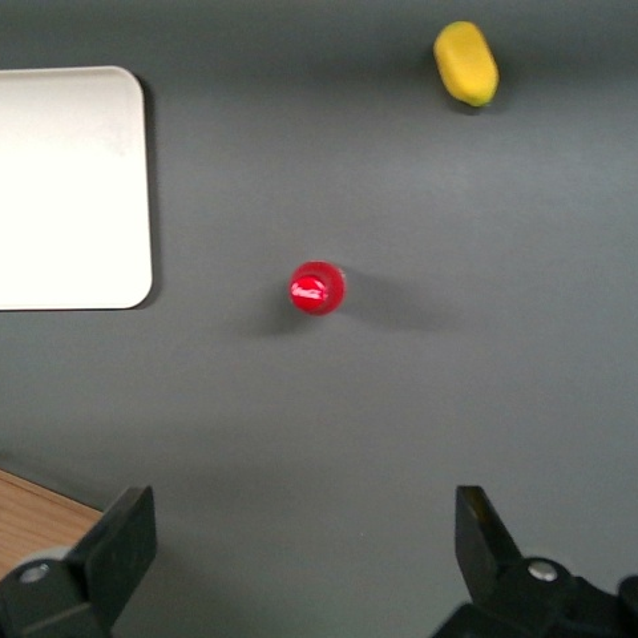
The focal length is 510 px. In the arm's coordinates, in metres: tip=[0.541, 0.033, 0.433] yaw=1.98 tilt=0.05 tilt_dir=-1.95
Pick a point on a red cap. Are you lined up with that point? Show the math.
Red cap: pixel (315, 287)
Where the gripper would land: (339, 331)
Error right in the picture ≈ -0.018 m
Error up in the picture ≈ 0.054 m
Picture right, in the arm's axes = (cos(yaw), sin(yaw)) = (cos(1.98), sin(1.98)) = (-0.398, 0.917)
Picture up, in the arm's axes = (-sin(yaw), cos(yaw)) = (-0.917, -0.398)
Move = error right × picture right + error up × picture up = -0.018 × (-0.398, 0.917) + 0.054 × (-0.917, -0.398) = (-0.042, -0.038) m
New position = tip + move = (0.541, 0.033) + (-0.042, -0.038) = (0.499, -0.005) m
Distance to move = √((-0.042)² + (-0.038)²) = 0.057 m
Lined up (within 0.02 m)? 0.057 ≥ 0.02, so no
